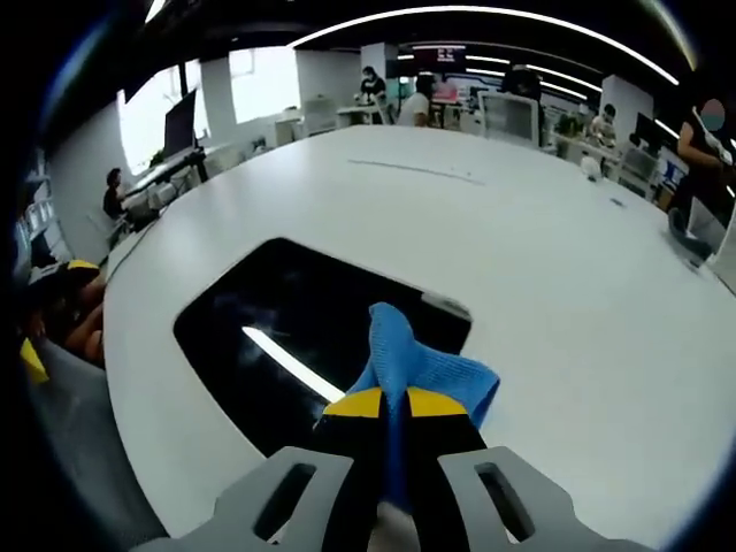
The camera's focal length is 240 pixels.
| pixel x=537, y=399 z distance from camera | 5 inches. |
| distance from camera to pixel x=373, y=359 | 5 inches. |
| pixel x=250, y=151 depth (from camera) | 155 inches. |
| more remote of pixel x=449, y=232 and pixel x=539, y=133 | Pixel x=539, y=133. |
